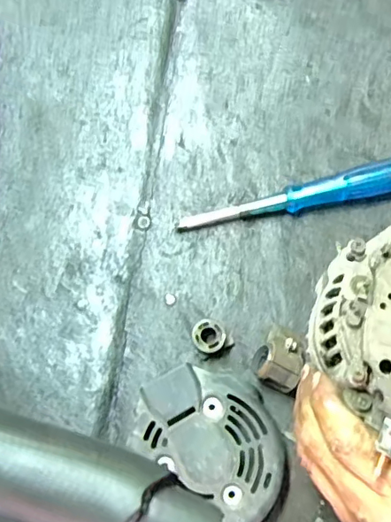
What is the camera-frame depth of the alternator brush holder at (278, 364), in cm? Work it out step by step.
Edge pixels: (294, 335), (265, 383)
True span across the line of sight ≈ 4.2 cm
Span in the image = sqrt((294 - 265)^2 + (383 - 335)^2) = 56 px
Focal length ≈ 530 px
Depth = focal length * true span / span in the image = 530 * 4.2 / 56 = 39.8 cm
